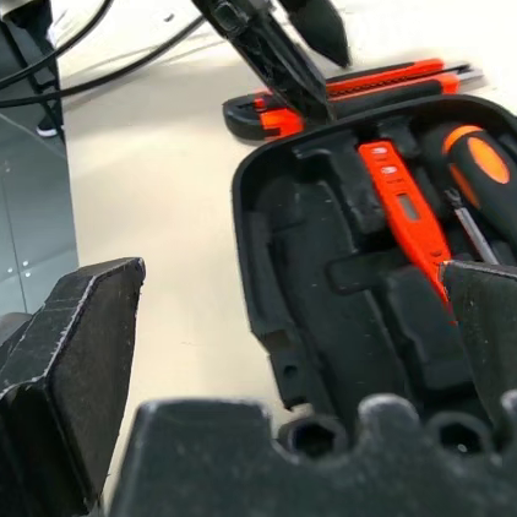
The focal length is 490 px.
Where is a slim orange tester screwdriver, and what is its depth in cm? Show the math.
Position in the image: (402, 207)
Edge pixels: (392, 230), (431, 209)
Span in the image = √((431 − 392)² + (230 − 209)²) = 44 px
Actual span ≈ 2.0 cm
Distance = focal length × actual span ÷ span in the image = 490 × 2.0 ÷ 44 = 22.3 cm
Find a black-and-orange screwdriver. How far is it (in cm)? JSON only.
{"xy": [500, 189], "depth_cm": 21.2}
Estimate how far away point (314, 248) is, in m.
0.232
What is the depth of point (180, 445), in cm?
4.8
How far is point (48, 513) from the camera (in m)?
0.063
